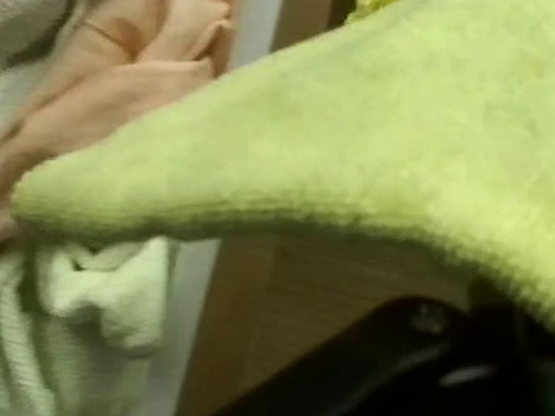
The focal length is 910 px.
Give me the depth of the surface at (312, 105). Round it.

0.13 m

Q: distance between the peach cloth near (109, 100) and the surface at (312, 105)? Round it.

0.24 m

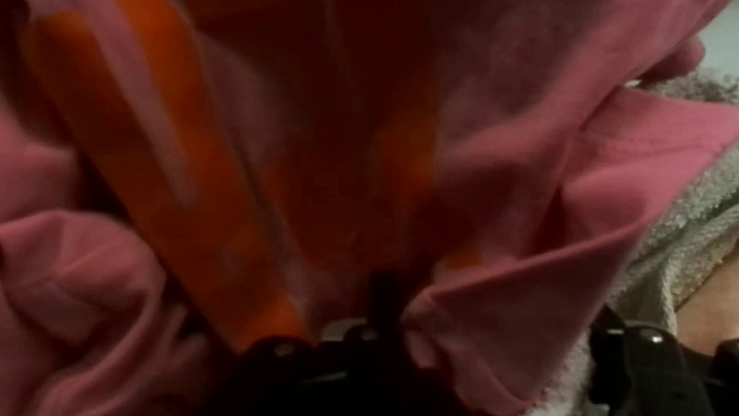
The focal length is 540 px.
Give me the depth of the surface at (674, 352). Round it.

0.11 m

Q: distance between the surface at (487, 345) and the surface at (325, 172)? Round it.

0.06 m

